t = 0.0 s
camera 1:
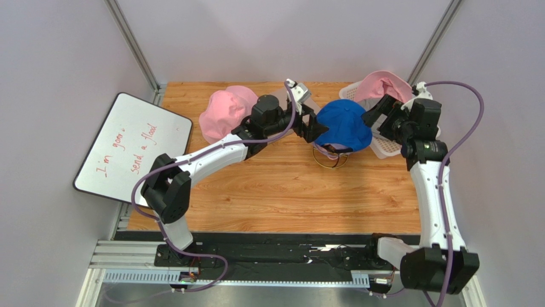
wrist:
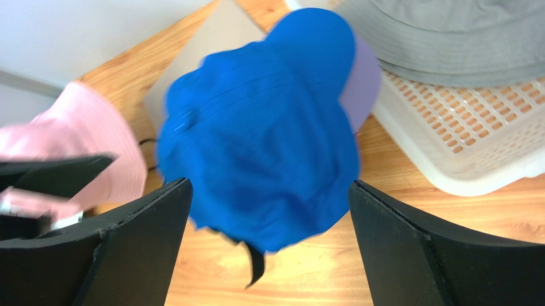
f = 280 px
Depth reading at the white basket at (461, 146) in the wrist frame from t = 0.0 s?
332 millimetres
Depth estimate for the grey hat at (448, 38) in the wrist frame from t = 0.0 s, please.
328 millimetres
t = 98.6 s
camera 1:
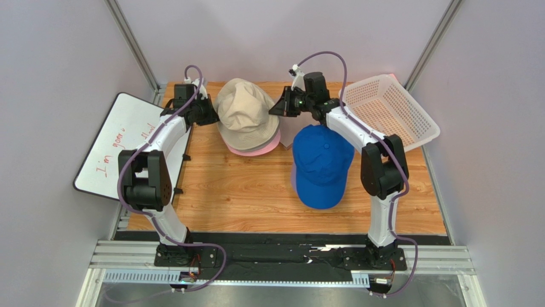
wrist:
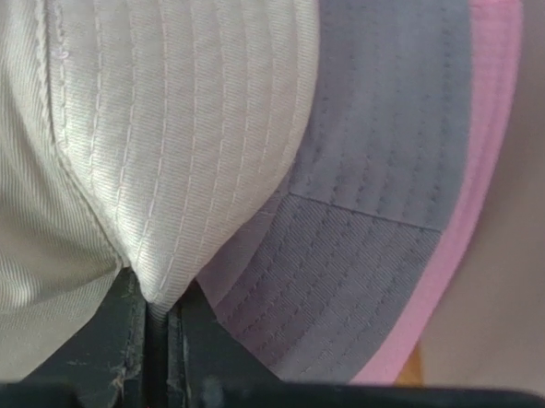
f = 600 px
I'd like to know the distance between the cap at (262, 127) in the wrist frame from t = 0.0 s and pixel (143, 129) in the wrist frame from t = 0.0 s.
511 millimetres
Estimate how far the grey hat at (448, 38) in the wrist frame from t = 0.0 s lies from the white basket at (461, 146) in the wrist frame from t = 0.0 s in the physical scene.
132 millimetres
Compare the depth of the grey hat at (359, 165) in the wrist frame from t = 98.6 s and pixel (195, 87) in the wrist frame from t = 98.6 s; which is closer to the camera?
pixel (195, 87) in the wrist frame from t = 98.6 s
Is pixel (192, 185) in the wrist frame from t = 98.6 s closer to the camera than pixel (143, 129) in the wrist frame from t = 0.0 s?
yep
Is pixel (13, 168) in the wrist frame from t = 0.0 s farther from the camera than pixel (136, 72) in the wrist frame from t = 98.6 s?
yep
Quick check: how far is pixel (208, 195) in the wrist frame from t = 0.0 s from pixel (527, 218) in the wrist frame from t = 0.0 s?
343 millimetres
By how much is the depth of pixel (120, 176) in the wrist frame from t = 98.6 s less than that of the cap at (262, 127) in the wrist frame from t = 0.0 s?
106 millimetres
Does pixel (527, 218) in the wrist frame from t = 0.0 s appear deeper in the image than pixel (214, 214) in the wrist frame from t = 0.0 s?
yep
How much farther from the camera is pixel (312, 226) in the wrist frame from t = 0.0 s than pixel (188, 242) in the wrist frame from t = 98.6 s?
105 millimetres
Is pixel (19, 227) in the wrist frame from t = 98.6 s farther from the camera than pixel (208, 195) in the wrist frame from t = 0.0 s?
nope
